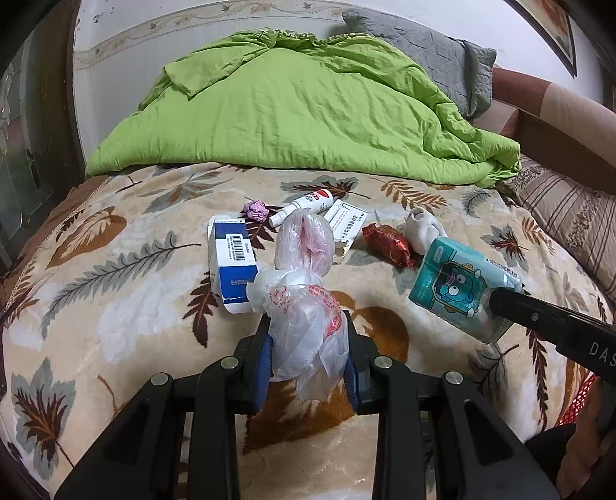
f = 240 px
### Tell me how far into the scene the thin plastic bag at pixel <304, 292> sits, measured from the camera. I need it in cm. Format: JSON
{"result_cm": 9.6}

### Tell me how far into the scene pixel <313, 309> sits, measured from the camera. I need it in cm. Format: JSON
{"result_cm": 8.8}

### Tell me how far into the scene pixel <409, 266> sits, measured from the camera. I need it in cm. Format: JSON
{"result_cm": 25.4}

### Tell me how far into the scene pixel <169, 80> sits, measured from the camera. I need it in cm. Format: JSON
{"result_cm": 44.4}

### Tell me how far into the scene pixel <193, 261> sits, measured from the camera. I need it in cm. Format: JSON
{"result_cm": 23.6}

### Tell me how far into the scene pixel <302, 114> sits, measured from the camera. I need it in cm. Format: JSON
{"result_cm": 48.8}

